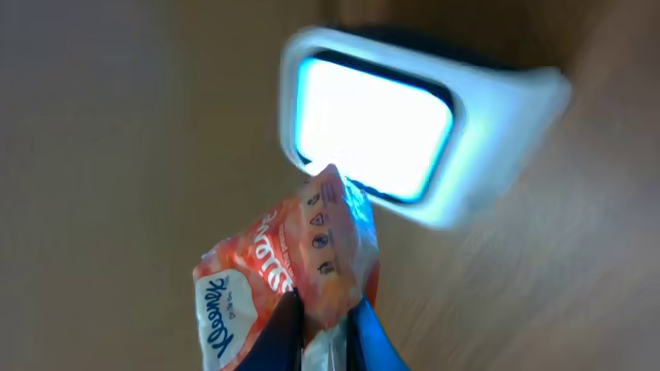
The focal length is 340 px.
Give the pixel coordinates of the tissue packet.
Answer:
(294, 262)

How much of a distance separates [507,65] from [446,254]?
148 millimetres

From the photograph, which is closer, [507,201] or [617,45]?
[617,45]

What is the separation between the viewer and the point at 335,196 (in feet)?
0.314

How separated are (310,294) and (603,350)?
228mm

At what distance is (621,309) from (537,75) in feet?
0.470

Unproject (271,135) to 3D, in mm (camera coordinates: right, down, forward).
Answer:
(-50, -44, 301)

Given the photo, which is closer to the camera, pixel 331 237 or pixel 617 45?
pixel 331 237

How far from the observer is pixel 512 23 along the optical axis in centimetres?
17.4

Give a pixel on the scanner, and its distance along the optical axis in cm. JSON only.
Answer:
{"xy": [376, 130], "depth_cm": 17.2}

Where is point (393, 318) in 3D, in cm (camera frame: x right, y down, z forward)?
(7.0, 14.2, 35.2)

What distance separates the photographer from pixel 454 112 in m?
0.148

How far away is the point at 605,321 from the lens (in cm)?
19.8

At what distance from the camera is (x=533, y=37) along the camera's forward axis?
17.0cm

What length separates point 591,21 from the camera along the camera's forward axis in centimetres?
15.2

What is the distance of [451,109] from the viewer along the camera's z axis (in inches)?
5.83

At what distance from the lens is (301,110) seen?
189mm

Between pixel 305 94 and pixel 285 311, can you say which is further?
pixel 305 94
